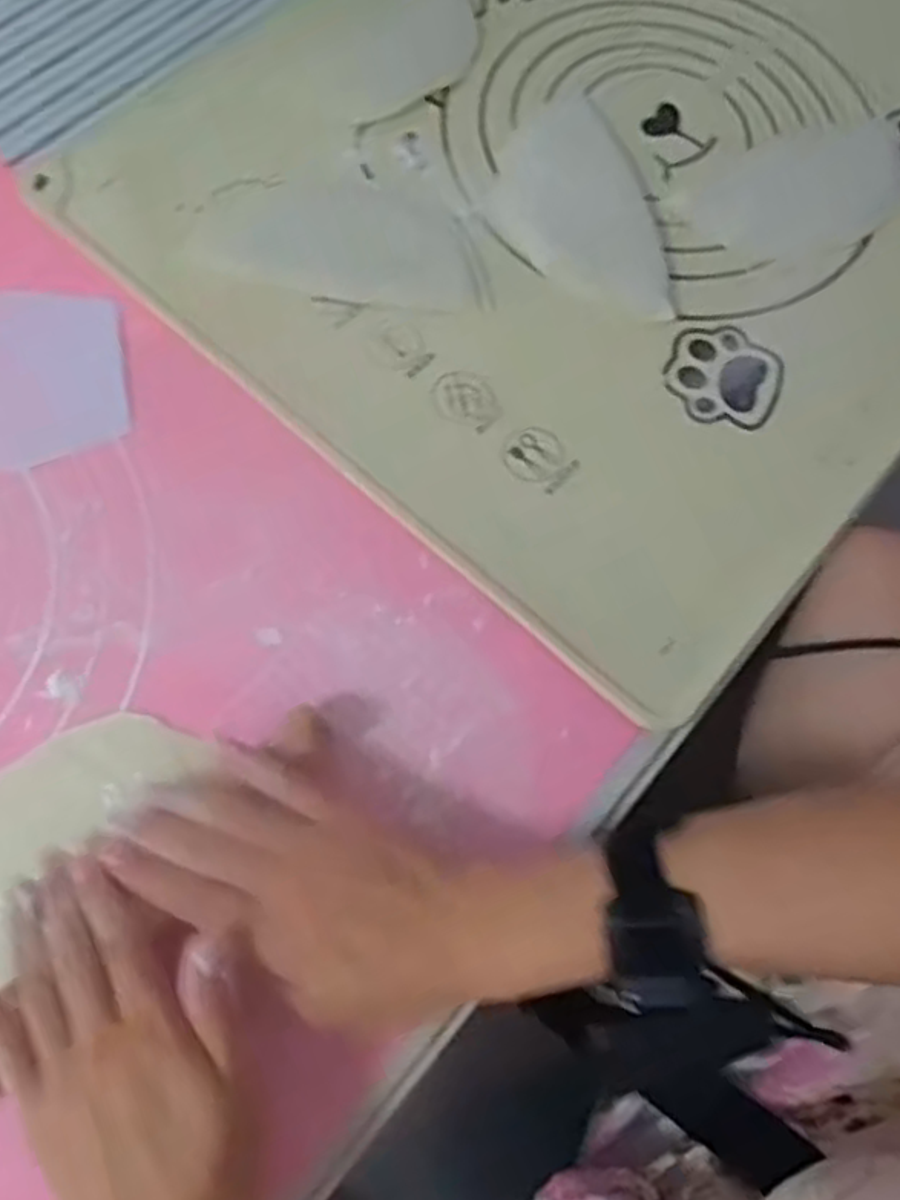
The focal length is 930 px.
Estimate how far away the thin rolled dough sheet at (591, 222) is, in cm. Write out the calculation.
Edge pixels: (552, 102), (669, 321)
Actual size ≈ 15.5 cm
Apparent size = √((669 - 552)² + (321 - 102)²) = 248 px
Depth = focal length × actual size / apparent size = 930 × 15.5 / 248 = 58.1 cm
